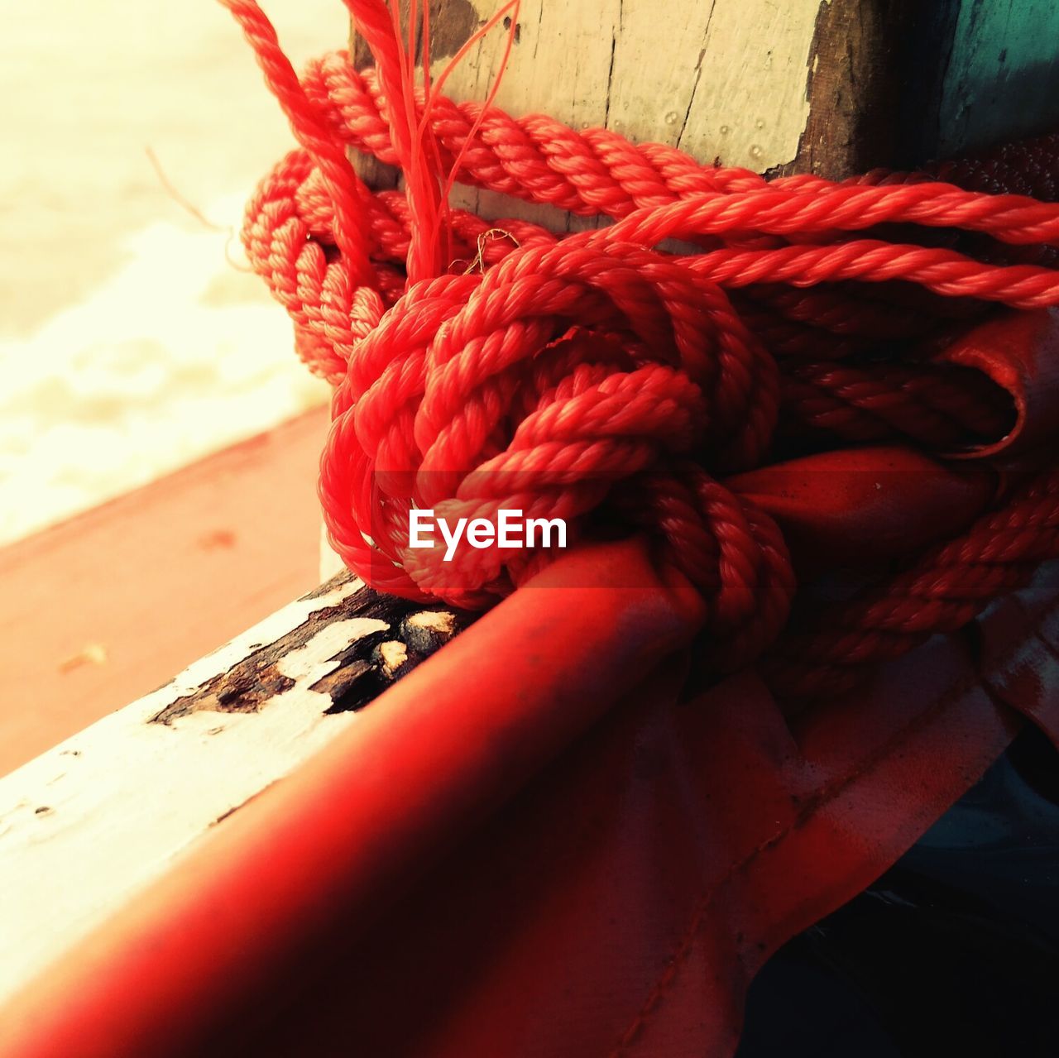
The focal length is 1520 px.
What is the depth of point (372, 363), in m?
0.31
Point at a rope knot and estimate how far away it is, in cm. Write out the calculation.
Pixel: (556, 426)
Opposite edges: (337, 423), (769, 426)
Apparent size = √((769 - 337)² + (426 - 423)²) = 432 px
Actual size ≈ 8.5 cm
Distance = focal length × actual size / apparent size = 1520 × 8.5 / 432 = 29.9 cm
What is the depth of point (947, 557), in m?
0.31
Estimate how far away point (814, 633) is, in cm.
31.4
